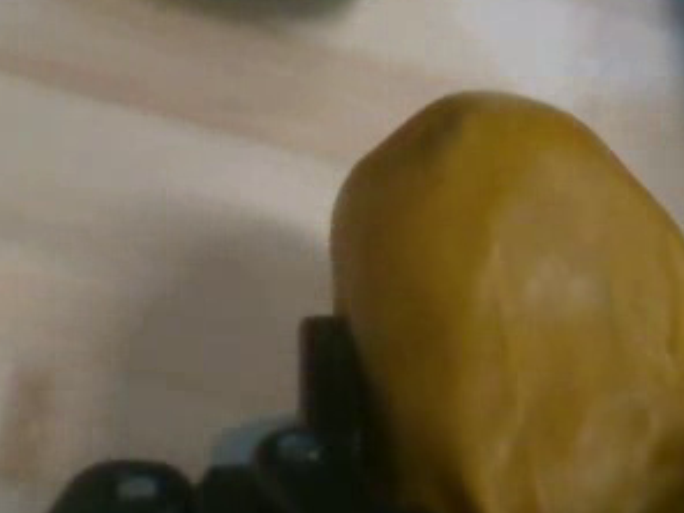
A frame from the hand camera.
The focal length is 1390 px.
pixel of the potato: (544, 333)
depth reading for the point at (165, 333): 244 millimeters
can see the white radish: no
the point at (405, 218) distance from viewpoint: 168 millimeters
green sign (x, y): no green sign in view
